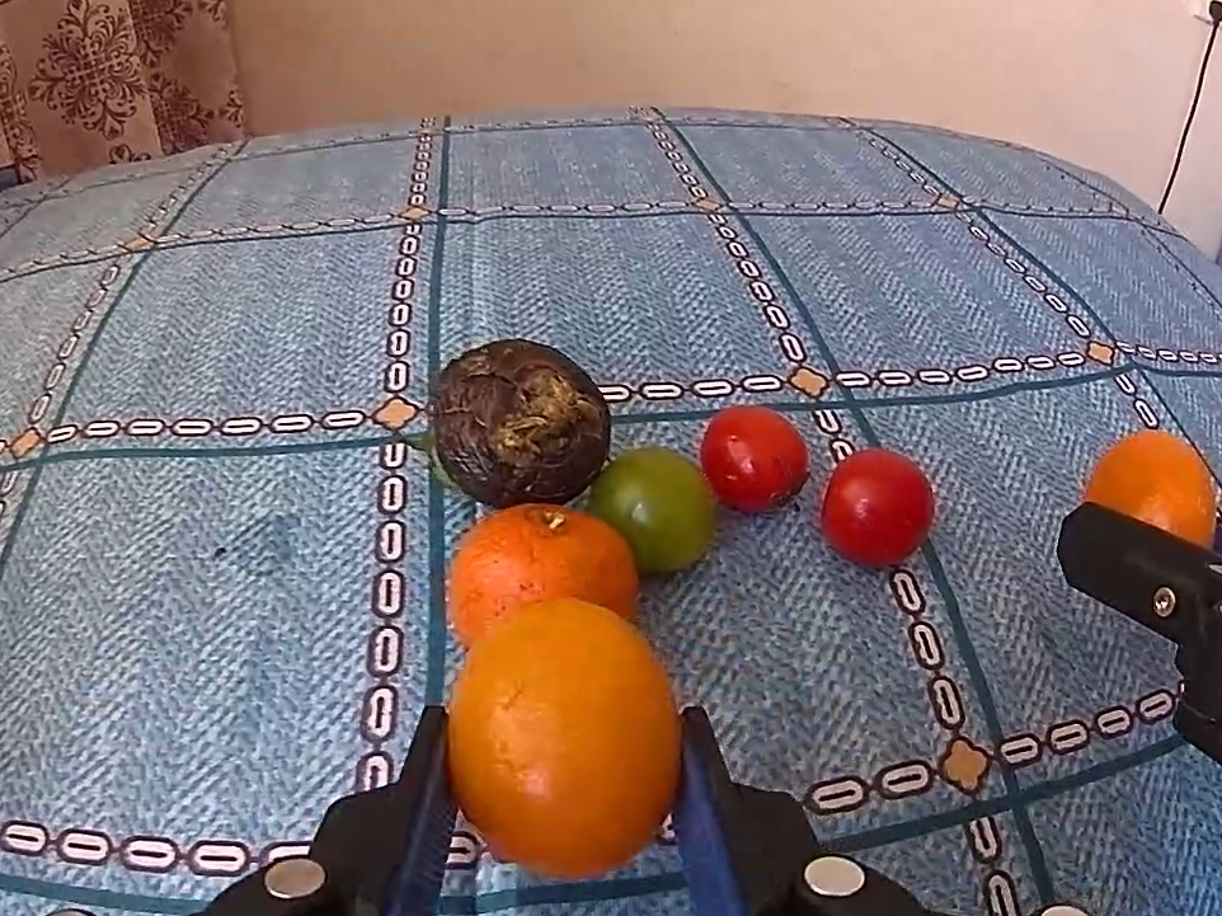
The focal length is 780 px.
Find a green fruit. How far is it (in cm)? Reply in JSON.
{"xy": [654, 498], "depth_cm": 17.1}
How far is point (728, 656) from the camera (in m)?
0.17
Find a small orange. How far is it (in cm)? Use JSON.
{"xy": [1148, 475], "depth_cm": 13.2}
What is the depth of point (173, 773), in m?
0.15
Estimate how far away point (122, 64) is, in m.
0.53
